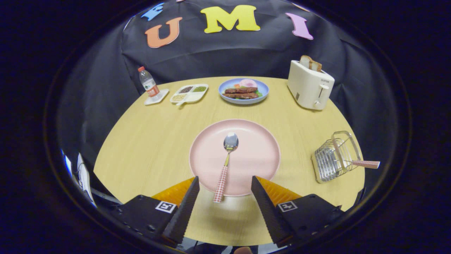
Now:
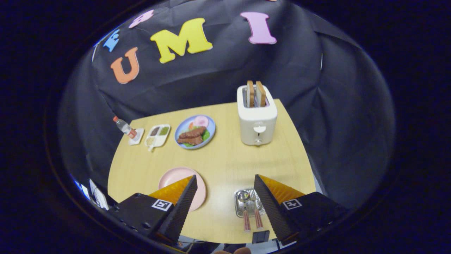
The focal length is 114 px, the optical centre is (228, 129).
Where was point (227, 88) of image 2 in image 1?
[269, 65]
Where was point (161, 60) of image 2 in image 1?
[206, 30]
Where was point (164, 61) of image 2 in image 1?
[208, 31]
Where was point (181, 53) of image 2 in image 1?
[229, 28]
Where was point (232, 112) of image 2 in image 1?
[277, 84]
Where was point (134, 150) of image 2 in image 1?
[150, 111]
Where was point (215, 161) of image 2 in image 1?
[275, 118]
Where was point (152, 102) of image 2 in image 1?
[182, 68]
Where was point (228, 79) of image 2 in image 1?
[270, 57]
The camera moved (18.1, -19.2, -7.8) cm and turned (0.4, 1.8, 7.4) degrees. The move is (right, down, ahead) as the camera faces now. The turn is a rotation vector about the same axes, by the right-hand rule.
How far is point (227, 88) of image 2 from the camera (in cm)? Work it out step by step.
Same point in image 1: (269, 65)
Lens distortion: too large to triangulate
Depth by eye ≈ 66.6 cm
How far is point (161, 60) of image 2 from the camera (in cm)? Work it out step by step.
Same point in image 1: (206, 30)
Lens distortion: too large to triangulate
Depth by eye ≈ 45.8 cm
